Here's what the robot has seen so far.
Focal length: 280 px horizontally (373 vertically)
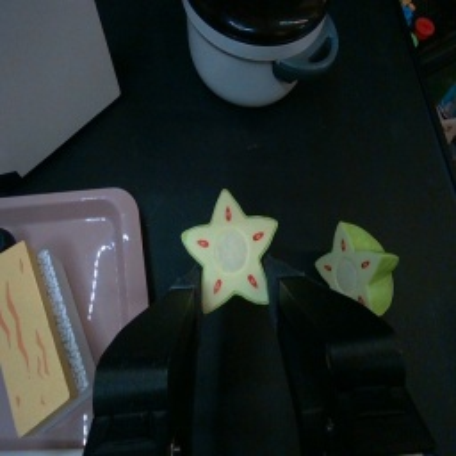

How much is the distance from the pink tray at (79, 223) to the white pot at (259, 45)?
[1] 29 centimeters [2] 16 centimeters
2
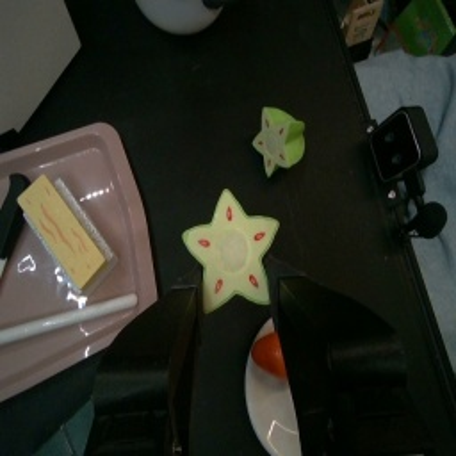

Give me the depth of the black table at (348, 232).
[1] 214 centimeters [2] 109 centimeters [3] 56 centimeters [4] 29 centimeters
4
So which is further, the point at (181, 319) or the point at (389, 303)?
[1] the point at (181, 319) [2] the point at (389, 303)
2
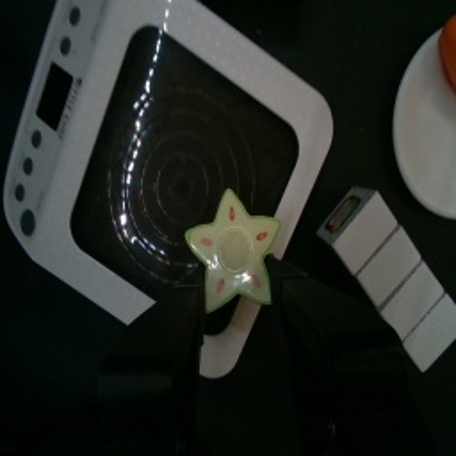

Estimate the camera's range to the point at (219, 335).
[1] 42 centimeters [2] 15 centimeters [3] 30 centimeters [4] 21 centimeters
4
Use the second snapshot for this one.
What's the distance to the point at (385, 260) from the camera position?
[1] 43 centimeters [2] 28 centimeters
2
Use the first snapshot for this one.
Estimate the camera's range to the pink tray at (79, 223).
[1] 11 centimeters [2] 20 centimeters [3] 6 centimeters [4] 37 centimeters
2
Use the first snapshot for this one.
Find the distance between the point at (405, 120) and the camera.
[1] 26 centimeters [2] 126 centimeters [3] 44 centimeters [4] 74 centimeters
1
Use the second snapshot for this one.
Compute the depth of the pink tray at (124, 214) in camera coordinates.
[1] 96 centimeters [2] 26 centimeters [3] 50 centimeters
2
